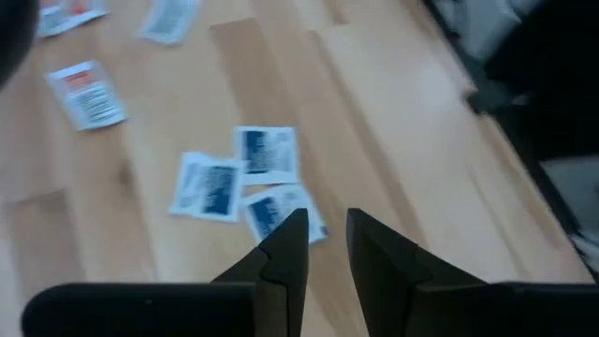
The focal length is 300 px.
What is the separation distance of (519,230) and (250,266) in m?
0.282

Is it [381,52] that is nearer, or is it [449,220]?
[449,220]

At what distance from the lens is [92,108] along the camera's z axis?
229 mm

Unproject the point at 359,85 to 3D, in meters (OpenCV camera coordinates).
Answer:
(0.054, -0.079, 0.281)

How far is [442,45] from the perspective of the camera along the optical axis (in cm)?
31.8

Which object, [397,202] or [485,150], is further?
[485,150]

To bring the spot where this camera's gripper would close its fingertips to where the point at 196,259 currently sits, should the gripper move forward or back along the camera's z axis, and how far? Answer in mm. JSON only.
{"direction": "forward", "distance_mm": 99}

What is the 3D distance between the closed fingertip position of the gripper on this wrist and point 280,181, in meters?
0.130

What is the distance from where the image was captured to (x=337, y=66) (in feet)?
0.930

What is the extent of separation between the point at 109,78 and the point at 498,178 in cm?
34.5

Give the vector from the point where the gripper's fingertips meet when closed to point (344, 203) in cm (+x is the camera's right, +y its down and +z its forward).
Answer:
(2.4, 0.6, 13.1)

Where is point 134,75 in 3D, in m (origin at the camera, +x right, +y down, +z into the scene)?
(-0.136, -0.078, 0.245)

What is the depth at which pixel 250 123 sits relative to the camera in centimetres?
24.9

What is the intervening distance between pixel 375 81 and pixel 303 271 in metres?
0.242

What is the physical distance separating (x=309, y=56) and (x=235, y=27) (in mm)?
73

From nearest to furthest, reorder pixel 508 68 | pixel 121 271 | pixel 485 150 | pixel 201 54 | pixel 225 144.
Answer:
pixel 121 271
pixel 225 144
pixel 201 54
pixel 485 150
pixel 508 68

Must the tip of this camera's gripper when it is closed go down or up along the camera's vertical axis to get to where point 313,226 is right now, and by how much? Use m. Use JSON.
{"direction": "down", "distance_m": 0.022}

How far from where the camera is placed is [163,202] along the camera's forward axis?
217 mm

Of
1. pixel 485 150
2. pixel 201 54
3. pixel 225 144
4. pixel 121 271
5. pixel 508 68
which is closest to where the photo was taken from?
pixel 121 271

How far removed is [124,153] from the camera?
8.78 inches

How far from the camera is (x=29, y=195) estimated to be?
203mm

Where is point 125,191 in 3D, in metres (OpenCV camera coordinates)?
(-0.125, 0.014, 0.215)

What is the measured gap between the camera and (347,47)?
0.293m

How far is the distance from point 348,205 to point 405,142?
0.267 feet

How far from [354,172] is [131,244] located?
0.172 metres

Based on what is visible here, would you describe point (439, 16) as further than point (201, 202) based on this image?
Yes

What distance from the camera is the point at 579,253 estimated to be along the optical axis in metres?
0.263
